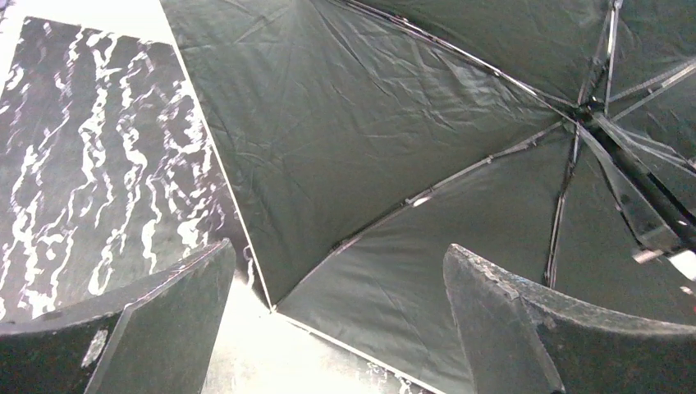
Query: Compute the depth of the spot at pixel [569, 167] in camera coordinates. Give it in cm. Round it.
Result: 46 cm.
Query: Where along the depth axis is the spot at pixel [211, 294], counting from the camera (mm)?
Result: 122 mm.
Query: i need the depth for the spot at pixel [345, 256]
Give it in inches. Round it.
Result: 21 in.
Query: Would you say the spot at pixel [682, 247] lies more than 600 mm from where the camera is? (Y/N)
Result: N.
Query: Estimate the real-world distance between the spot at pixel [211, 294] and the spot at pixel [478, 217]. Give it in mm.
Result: 444 mm.
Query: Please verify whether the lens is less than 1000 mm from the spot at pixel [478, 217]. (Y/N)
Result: Y.
